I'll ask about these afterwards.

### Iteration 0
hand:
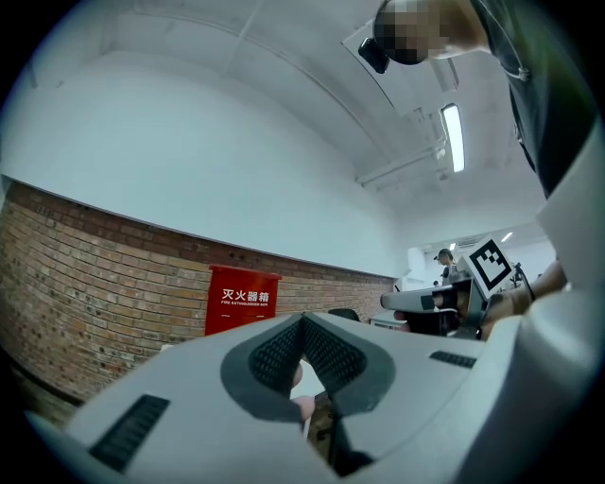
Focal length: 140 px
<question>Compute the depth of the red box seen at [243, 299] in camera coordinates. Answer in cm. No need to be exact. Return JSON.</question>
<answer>{"estimate_cm": 62}</answer>
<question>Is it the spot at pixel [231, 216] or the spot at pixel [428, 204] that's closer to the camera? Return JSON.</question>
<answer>{"estimate": "spot at pixel [231, 216]"}</answer>
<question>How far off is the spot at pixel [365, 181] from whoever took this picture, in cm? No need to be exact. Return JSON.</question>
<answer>{"estimate_cm": 197}</answer>
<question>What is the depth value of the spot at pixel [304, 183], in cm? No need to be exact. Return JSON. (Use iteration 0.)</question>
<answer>{"estimate_cm": 129}</answer>
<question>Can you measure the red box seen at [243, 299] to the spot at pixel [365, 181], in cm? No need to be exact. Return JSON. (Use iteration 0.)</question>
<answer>{"estimate_cm": 219}</answer>

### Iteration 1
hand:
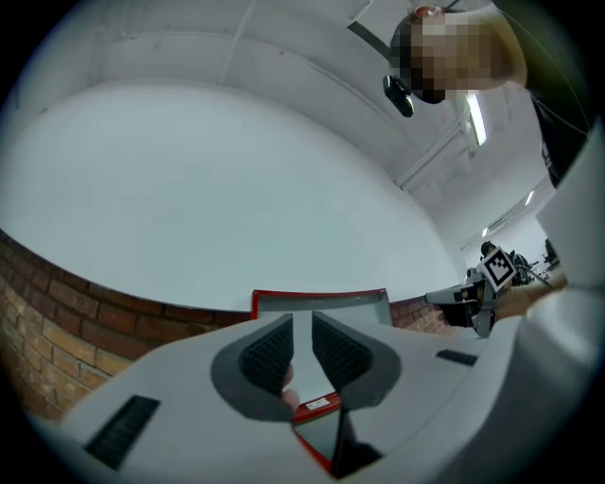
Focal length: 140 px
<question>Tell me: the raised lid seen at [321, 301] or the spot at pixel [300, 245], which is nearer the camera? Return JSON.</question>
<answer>{"estimate": "raised lid seen at [321, 301]"}</answer>
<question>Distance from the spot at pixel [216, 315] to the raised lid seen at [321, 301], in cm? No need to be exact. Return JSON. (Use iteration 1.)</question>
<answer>{"estimate_cm": 25}</answer>
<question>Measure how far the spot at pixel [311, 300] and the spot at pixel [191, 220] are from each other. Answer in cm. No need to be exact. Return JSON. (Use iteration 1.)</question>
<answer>{"estimate_cm": 29}</answer>
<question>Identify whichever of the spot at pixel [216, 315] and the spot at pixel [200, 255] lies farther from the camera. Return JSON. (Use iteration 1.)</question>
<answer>{"estimate": "spot at pixel [216, 315]"}</answer>
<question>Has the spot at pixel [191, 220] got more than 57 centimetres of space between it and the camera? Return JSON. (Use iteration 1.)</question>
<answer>{"estimate": false}</answer>
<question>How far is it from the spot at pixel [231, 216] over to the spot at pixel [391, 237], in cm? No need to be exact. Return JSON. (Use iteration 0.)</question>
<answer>{"estimate_cm": 290}</answer>
